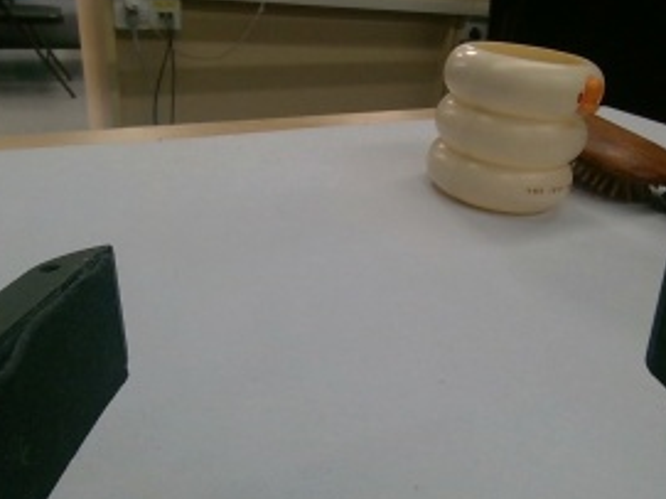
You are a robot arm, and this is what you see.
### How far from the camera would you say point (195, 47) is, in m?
1.52 m

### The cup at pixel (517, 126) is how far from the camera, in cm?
34 cm

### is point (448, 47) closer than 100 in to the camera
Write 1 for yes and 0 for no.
1

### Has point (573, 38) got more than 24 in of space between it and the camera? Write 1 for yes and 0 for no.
1

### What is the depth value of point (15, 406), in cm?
6 cm

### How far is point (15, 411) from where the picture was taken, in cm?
6 cm

